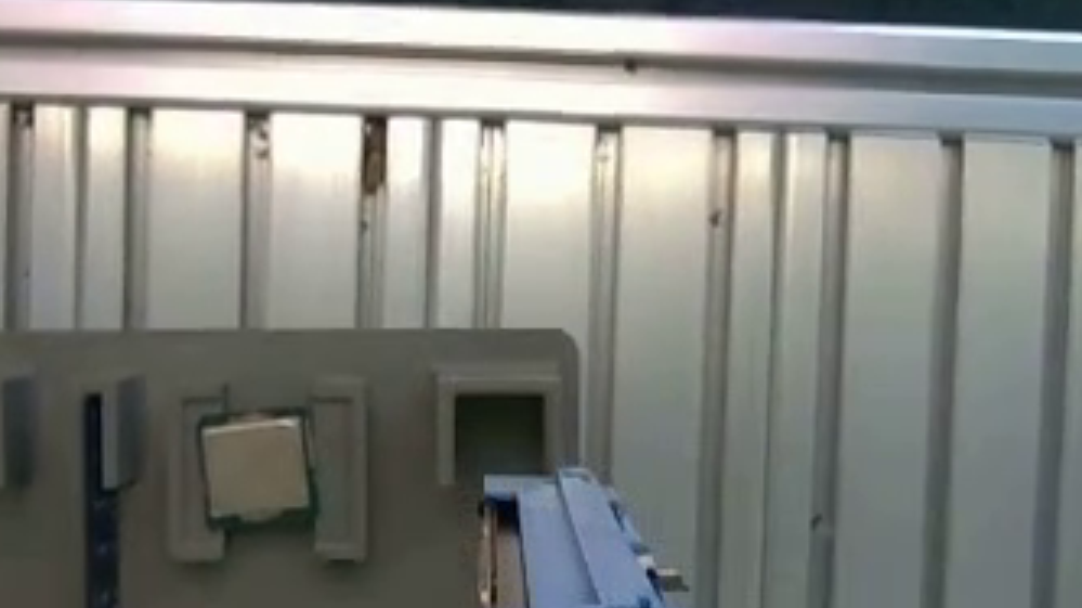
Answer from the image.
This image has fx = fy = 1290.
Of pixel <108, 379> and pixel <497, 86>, pixel <497, 86> is lower.
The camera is 44.3 centimeters above the table.
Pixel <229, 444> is 2.1 centimeters above the table.
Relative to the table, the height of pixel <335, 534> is 1.6 centimeters.
